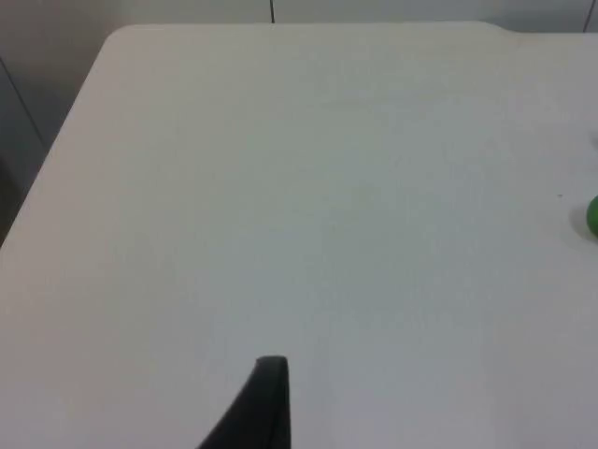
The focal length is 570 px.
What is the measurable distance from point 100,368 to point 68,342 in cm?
3.7

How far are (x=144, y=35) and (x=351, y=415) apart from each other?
1.902ft

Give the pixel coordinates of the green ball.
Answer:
(592, 215)

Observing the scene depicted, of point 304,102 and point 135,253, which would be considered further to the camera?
point 304,102

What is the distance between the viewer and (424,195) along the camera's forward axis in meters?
0.543

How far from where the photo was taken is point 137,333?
17.69 inches

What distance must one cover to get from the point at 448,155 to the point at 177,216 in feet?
0.899

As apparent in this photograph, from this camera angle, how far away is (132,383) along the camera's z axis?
0.421 m

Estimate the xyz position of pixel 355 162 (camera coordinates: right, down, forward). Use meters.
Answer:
(0.053, -0.073, 0.578)

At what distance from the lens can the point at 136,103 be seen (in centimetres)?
65.5

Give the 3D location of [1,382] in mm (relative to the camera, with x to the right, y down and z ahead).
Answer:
(-221, 108, 424)

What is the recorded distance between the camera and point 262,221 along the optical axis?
1.725ft

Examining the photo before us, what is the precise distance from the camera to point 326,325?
45.0 centimetres

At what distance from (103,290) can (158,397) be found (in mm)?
114

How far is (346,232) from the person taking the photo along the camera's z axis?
51.4cm

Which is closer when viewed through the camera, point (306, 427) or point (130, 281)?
point (306, 427)

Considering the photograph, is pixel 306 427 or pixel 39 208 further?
pixel 39 208

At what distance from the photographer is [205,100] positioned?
656 mm
